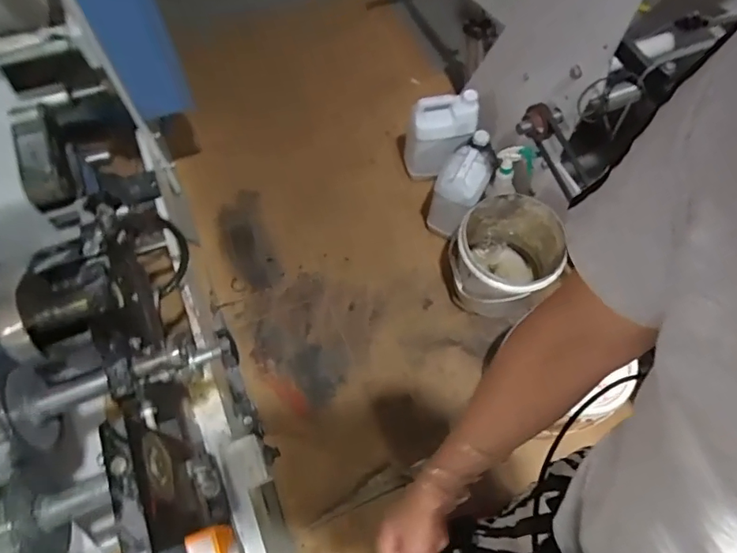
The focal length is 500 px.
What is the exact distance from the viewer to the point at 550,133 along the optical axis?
3.767 feet

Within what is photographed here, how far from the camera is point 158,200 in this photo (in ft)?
3.954

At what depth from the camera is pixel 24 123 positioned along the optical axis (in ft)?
3.497

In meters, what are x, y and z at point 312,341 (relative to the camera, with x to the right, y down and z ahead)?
(-0.146, 0.174, 1.342)

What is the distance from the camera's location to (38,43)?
1.033m

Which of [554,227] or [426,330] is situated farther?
[426,330]

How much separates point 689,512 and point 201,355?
2.221 ft

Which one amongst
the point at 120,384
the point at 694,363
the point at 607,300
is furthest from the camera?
the point at 120,384

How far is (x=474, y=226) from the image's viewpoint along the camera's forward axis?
4.405ft

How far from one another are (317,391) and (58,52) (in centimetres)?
92.5

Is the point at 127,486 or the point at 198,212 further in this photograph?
the point at 198,212

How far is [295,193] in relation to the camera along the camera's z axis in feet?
5.262

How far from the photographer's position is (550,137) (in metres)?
1.158

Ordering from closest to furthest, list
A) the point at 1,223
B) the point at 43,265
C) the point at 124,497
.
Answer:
the point at 124,497, the point at 43,265, the point at 1,223

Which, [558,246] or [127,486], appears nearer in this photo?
[127,486]

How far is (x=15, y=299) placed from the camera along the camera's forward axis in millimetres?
710

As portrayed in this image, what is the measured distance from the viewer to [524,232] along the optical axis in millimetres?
1304

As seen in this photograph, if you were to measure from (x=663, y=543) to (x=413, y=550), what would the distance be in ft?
1.214

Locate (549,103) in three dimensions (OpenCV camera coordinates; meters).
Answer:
(0.426, -0.405, 1.144)

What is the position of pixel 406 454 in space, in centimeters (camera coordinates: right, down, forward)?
(9.5, 43.7, 122.0)

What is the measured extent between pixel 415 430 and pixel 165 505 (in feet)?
2.387

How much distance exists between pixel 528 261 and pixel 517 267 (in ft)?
0.115

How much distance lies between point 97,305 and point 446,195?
0.874m
